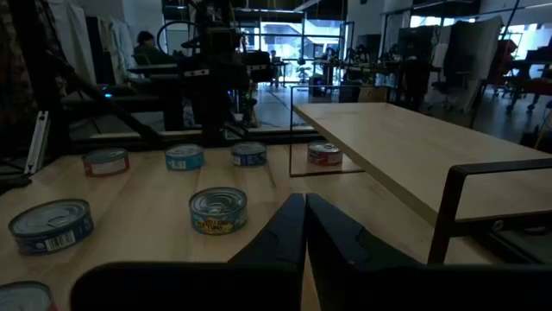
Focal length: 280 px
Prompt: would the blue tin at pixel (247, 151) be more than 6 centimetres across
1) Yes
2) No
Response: 1

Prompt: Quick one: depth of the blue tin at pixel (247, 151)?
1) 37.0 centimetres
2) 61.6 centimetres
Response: 2

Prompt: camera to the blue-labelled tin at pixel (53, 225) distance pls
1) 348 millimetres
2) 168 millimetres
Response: 1

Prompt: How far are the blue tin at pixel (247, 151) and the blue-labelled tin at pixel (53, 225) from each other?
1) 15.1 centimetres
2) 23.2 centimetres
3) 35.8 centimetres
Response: 3

